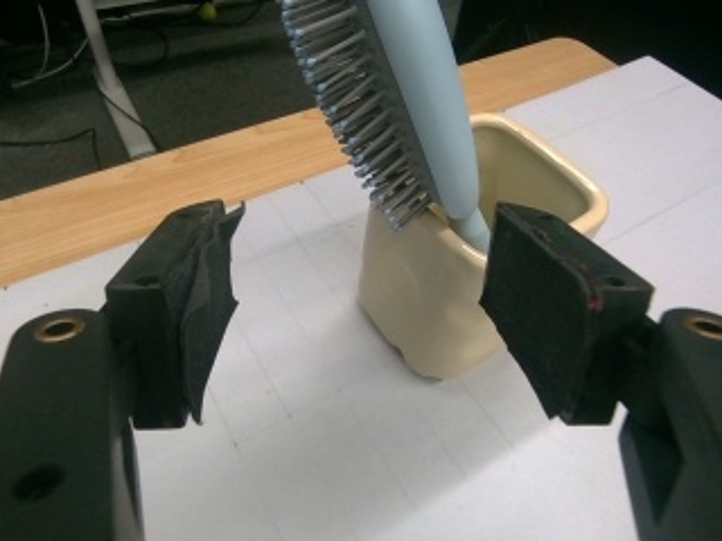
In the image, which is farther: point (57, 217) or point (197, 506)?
point (57, 217)

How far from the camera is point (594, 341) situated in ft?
0.265

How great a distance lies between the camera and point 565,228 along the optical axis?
100mm

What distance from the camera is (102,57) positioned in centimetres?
137.0

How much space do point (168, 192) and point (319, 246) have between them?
0.430ft

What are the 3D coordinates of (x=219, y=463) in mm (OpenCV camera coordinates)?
(-68, 93, 231)

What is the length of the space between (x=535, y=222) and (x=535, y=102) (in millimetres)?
394

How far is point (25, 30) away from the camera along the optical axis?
143.3 centimetres

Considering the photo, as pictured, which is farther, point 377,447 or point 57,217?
point 57,217

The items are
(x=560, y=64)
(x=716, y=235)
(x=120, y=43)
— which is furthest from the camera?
(x=120, y=43)

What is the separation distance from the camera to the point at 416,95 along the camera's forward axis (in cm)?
13.6

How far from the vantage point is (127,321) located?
0.075 m

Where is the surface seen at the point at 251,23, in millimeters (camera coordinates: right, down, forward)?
(-417, -939, 1825)

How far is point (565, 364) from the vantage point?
0.087m

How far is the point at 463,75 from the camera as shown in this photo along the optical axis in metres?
0.499

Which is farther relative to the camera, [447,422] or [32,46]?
[32,46]

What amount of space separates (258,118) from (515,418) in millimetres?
1395

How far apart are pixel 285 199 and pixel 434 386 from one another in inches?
6.45

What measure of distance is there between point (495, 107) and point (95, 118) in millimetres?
1323

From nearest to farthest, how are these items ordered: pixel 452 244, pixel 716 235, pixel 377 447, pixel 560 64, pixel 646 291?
pixel 646 291 → pixel 452 244 → pixel 377 447 → pixel 716 235 → pixel 560 64

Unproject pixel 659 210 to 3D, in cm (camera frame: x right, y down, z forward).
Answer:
(22.3, -4.5, 37.6)

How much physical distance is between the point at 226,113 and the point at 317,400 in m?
1.392

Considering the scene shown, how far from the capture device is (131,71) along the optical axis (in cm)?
155.8
